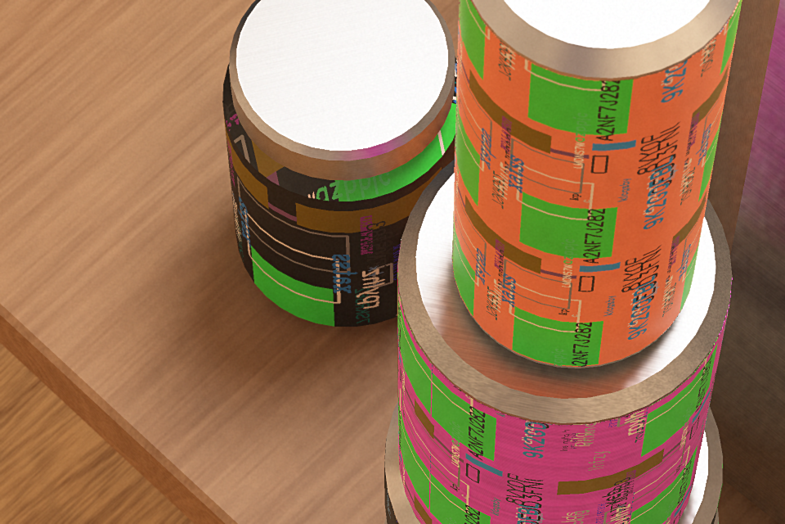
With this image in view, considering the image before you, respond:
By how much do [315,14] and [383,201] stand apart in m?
0.053

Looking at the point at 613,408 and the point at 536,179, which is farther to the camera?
the point at 613,408

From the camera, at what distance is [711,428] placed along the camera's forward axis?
837 mm

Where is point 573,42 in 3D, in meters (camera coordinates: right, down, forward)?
(0.033, -0.040, 0.602)

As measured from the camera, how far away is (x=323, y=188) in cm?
88.7

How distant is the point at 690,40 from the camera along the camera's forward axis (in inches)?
23.83

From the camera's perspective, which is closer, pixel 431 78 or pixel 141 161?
pixel 431 78

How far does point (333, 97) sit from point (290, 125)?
0.014 metres

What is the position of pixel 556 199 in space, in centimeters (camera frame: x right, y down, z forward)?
(3.2, -1.2, 64.8)

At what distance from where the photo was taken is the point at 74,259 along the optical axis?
97.4cm

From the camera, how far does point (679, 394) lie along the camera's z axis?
28.69 inches

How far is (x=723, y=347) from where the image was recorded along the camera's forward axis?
0.874 meters

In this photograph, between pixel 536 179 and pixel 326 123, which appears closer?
pixel 536 179

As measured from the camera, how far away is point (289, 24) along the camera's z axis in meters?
0.889

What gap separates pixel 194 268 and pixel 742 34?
0.723 feet

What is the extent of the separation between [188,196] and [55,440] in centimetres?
86.0

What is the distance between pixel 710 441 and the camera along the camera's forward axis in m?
0.834

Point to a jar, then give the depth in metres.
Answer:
(335, 146), 0.872 metres
